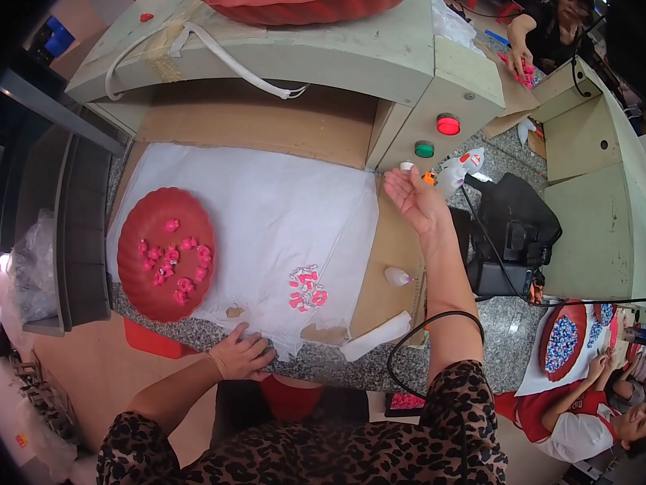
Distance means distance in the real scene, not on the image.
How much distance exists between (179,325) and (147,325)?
100 millimetres

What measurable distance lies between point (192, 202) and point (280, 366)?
0.358 meters

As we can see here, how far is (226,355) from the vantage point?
1.288ft

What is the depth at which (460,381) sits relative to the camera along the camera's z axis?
24.9cm

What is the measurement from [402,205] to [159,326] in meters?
0.552

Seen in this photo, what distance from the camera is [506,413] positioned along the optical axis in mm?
669

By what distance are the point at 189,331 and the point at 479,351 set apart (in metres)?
0.527

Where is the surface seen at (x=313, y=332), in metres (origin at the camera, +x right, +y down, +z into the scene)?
(-0.018, 0.160, 0.423)

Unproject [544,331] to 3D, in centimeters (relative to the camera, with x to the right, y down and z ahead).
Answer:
(58.0, 21.9, 41.9)

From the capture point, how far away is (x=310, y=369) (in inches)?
16.87

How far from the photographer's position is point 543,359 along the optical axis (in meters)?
0.393

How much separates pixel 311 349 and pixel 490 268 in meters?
0.385

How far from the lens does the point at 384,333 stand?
42.1 centimetres

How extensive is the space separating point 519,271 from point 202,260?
2.074 ft

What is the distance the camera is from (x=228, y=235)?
42.9 cm

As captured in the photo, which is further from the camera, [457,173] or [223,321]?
[223,321]

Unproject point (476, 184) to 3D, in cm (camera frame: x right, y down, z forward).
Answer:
(33.8, -13.6, 46.5)

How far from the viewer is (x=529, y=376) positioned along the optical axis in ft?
1.367

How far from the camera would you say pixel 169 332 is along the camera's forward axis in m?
0.435
